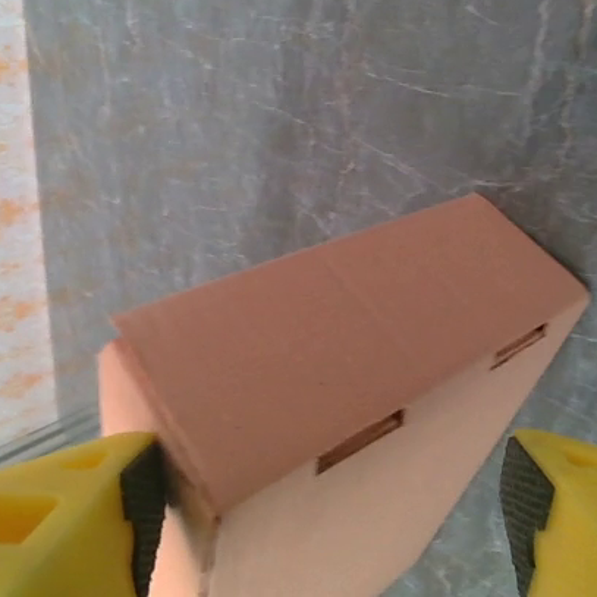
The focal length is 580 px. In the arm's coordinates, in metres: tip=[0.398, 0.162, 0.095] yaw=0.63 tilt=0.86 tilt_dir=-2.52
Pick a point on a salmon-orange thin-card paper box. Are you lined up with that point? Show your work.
Salmon-orange thin-card paper box: at (329, 390)
Where the gripper would land if it went straight down: (335, 455)
Offset right in the image ≈ -0.006 m
Offset up in the image ≈ 0.008 m
Image right, in the arm's axes = (cos(yaw), sin(yaw)) = (cos(0.63), sin(0.63)) = (0.808, 0.589)
Image up, in the arm's axes = (-sin(yaw), cos(yaw)) = (-0.589, 0.808)
Move = offset right * image right + offset up * image up = -0.006 * (0.808, 0.589) + 0.008 * (-0.589, 0.808) = (-0.010, 0.003) m
New position = tip + move = (0.398, 0.162) + (-0.010, 0.003) = (0.388, 0.165) m
Length of the move = sqrt((-0.010)^2 + 0.003^2) = 0.010 m
Lined up (within 0.02 m)? 0.010 < 0.02, so yes
